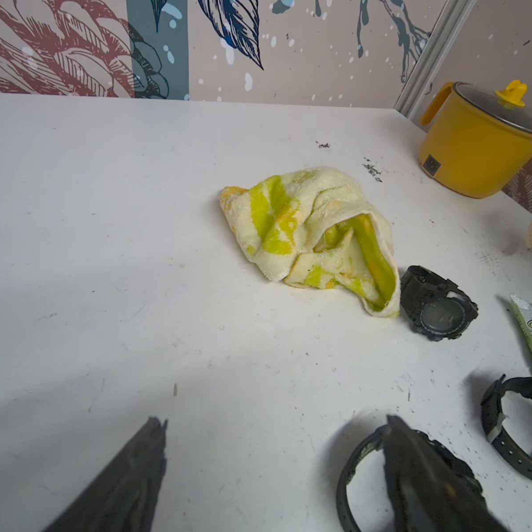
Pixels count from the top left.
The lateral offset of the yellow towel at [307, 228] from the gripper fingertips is 0.035 m right.
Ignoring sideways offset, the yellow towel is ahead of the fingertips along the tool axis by 0.214 m.
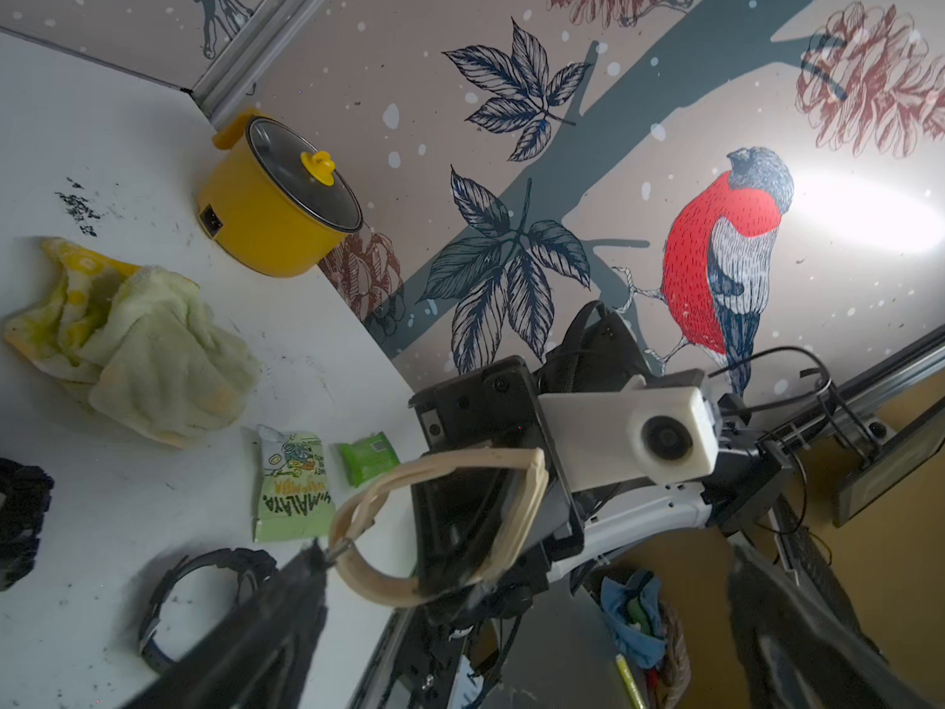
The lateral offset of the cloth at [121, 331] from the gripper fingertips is 0.307 m left.
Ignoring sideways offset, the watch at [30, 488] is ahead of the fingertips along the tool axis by 0.109 m.
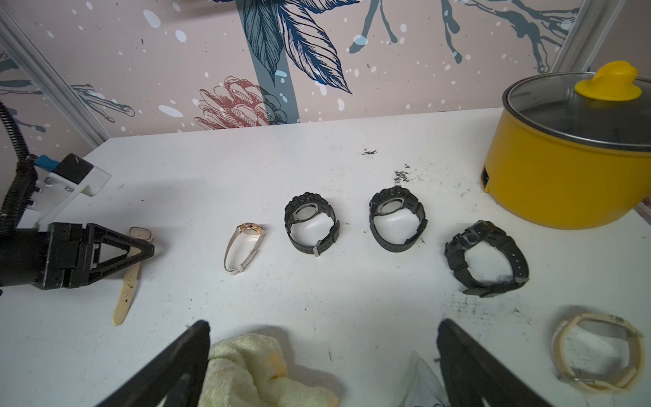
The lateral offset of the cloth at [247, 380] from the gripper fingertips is 0.058 m left.
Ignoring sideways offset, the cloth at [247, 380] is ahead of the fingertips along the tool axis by 0.035 m.
